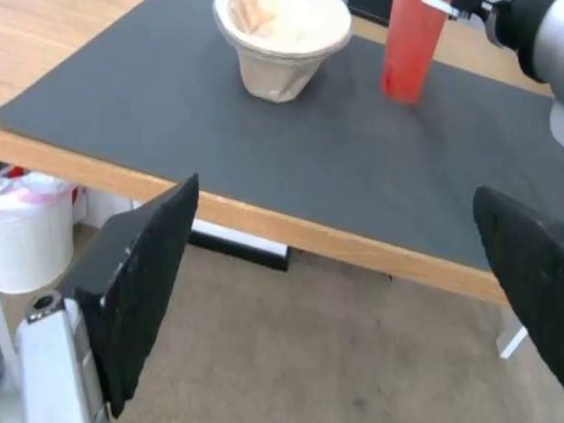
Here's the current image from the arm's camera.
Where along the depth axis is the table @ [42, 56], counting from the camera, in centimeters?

37.9 centimeters

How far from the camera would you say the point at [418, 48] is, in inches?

16.7 inches

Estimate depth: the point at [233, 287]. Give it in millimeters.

1259 millimeters

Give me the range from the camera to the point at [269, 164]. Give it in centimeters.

33.7 centimeters

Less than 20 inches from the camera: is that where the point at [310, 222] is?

yep

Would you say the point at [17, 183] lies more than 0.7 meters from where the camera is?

yep

